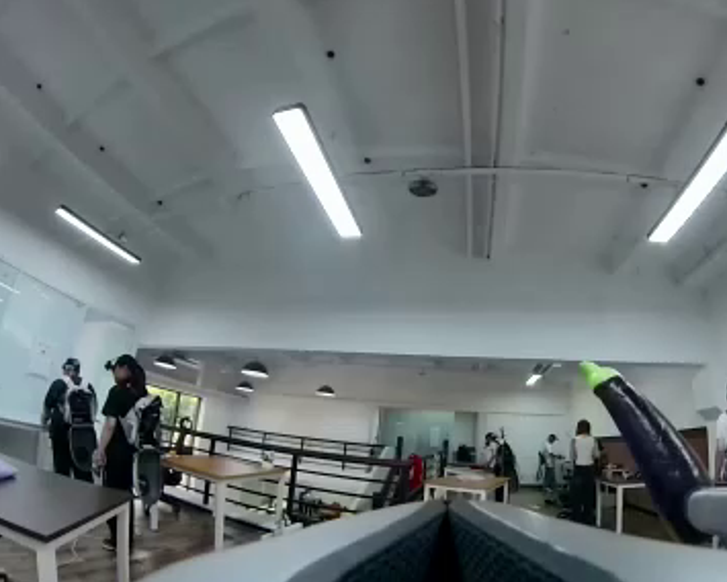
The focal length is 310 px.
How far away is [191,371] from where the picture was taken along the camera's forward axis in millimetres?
6637

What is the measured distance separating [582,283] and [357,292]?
2.94 metres

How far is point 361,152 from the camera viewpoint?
10.308 ft

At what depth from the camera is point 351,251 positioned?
14.807 feet

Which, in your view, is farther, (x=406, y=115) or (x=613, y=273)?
(x=613, y=273)

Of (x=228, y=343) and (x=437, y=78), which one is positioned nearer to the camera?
(x=437, y=78)

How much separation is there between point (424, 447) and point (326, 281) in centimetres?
377.1

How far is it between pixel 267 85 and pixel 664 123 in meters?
3.38

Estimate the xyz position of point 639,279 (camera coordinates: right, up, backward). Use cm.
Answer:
(355.2, 31.5, -306.6)

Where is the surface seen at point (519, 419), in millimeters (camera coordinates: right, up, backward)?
(2964, -2464, -5114)

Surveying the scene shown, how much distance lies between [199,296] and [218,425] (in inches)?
119.77

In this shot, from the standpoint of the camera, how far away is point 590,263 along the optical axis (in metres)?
3.38

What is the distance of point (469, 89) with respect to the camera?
2.20 metres

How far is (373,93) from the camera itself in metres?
2.54

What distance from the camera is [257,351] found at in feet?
14.39

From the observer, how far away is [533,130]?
230.9cm

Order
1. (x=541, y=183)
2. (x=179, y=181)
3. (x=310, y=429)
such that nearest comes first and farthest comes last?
(x=541, y=183), (x=179, y=181), (x=310, y=429)

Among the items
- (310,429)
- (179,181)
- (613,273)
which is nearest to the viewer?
(613,273)

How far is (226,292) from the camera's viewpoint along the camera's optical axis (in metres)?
4.93

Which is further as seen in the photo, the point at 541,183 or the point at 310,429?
the point at 310,429

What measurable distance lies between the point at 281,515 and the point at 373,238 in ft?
11.79

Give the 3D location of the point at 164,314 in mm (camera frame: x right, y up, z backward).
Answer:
(-3436, -291, -5209)

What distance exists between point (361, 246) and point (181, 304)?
3.21m
